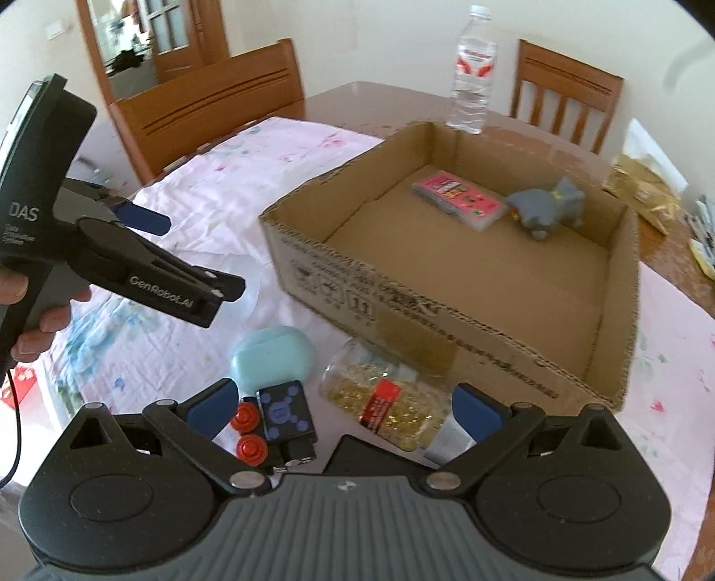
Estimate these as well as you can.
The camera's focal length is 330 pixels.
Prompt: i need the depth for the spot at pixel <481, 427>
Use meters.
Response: 0.103 meters

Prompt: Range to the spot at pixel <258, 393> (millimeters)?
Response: 192 millimeters

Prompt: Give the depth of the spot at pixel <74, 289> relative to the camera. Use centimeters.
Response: 13.2 centimeters

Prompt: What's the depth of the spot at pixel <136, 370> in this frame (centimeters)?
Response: 23.2 centimeters

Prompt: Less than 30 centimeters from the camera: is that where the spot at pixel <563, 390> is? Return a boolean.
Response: true

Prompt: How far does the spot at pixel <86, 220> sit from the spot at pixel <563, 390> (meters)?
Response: 0.247 meters

